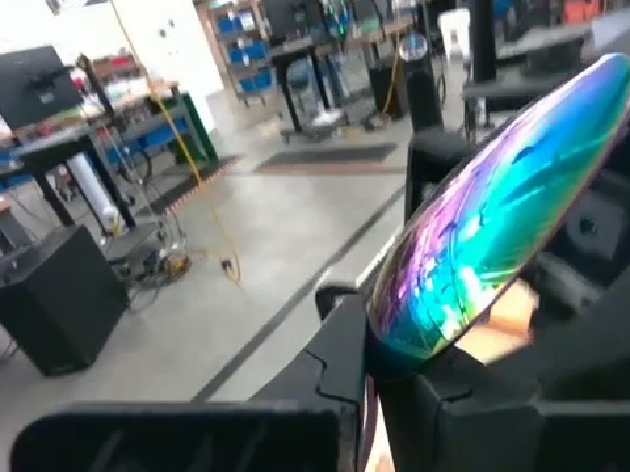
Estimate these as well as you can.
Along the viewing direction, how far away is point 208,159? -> 5072mm
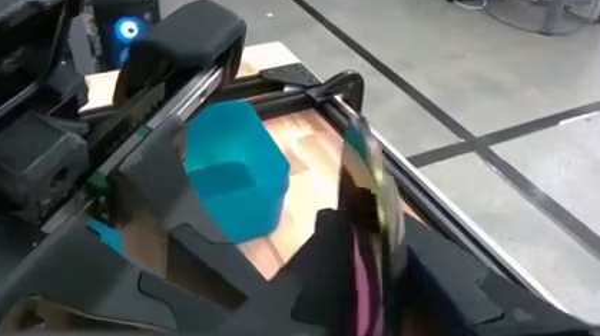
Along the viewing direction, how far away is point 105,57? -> 1858mm
